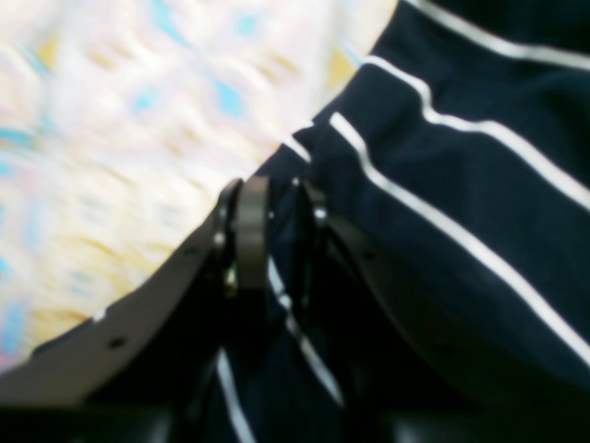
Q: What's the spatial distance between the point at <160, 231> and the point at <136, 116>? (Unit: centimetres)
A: roughly 4.1cm
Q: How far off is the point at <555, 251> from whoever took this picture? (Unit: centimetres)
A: Looks like 11.7cm.
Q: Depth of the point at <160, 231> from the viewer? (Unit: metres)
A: About 0.117m.
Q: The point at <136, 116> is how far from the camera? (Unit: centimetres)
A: Its depth is about 11.6cm.
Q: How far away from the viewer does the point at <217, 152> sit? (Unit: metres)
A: Somewhere near 0.118m.
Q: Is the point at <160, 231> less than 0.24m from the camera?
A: yes
